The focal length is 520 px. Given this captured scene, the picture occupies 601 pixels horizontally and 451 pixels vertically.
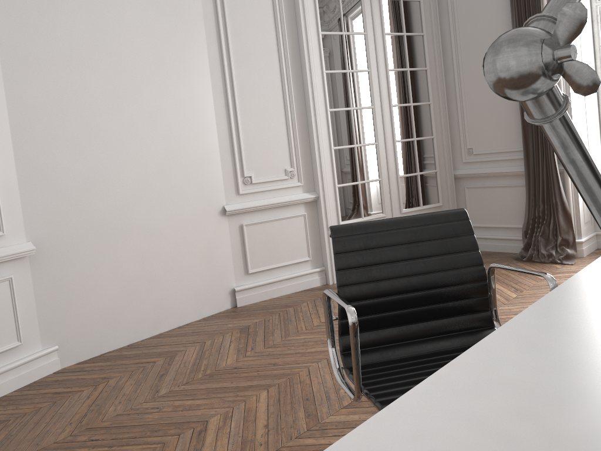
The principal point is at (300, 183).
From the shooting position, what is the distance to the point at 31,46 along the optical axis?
3.17 meters

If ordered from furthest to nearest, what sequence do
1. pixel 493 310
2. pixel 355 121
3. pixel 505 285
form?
pixel 355 121 > pixel 505 285 > pixel 493 310

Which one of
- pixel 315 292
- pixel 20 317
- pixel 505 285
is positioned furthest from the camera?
pixel 315 292

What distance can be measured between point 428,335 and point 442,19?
4236 millimetres

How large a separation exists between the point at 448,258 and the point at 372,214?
3081mm

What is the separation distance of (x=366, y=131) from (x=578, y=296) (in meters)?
3.54

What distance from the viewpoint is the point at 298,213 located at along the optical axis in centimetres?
444

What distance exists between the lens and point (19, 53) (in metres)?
3.11

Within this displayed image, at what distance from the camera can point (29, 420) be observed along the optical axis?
8.45ft

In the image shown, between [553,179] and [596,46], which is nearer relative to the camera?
[553,179]

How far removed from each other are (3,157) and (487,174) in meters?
4.04

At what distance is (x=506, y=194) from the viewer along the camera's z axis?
4919 mm

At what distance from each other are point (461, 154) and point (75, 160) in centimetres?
359

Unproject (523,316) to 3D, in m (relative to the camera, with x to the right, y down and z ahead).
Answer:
(0.50, 0.30, 1.16)

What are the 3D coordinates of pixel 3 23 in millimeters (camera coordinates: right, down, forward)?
(-1753, -944, 3059)

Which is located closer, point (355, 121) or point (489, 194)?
point (355, 121)

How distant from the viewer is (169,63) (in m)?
3.82

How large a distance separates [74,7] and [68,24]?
0.12m

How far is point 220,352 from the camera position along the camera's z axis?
320 cm

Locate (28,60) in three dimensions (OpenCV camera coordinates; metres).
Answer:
(-1.65, -0.75, 3.15)

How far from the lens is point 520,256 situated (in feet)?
15.1

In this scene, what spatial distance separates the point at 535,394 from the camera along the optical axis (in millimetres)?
818

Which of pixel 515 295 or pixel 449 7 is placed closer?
pixel 515 295
